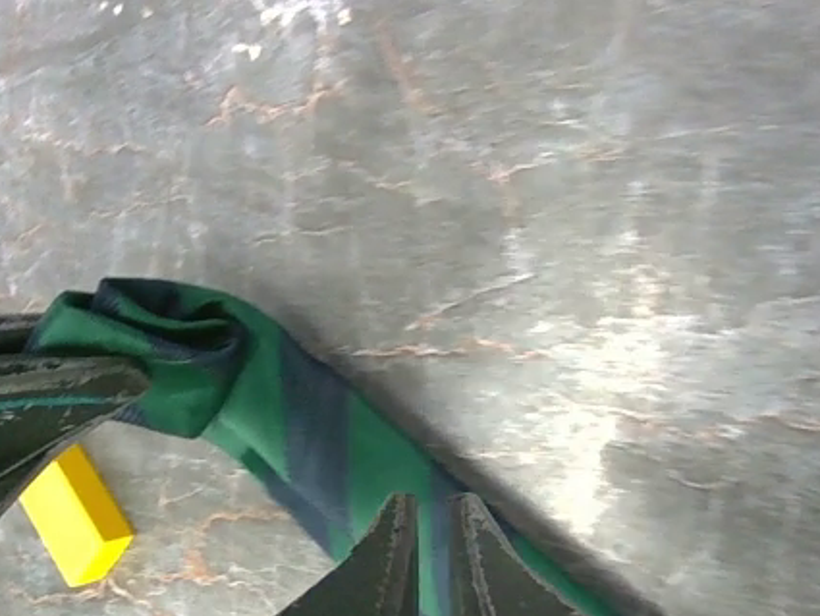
Q: In a mirrored copy of this image, which would be further right, the yellow block located at (74,510) or the dark green-and-navy plaid fabric necktie?
A: the yellow block
Q: In standard image coordinates, where y grows downward, which of the dark green-and-navy plaid fabric necktie or the yellow block located at (74,510) has the smaller y value?
A: the dark green-and-navy plaid fabric necktie
Q: Which side of the dark green-and-navy plaid fabric necktie is the midpoint between the yellow block located at (74,510) and the dark green-and-navy plaid fabric necktie, right or left?
A: left
